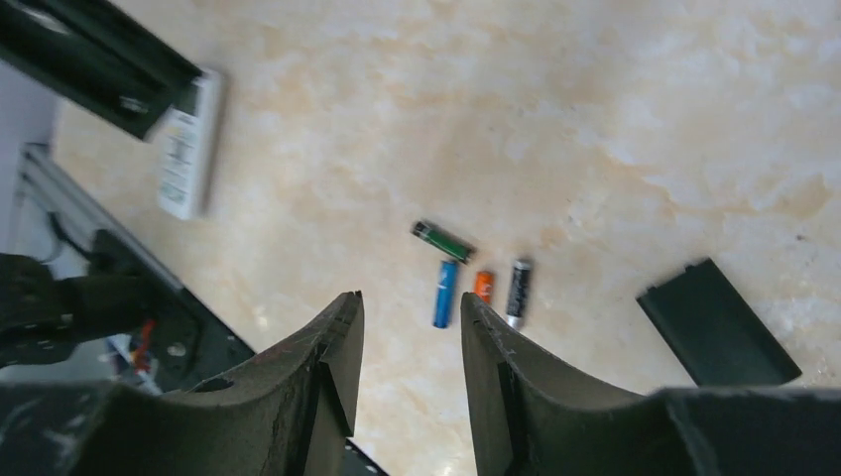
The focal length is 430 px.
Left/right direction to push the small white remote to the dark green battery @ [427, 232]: right.
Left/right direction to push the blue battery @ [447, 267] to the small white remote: left.
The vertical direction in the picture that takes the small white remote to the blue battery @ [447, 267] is down.
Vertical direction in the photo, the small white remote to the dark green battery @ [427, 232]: down.
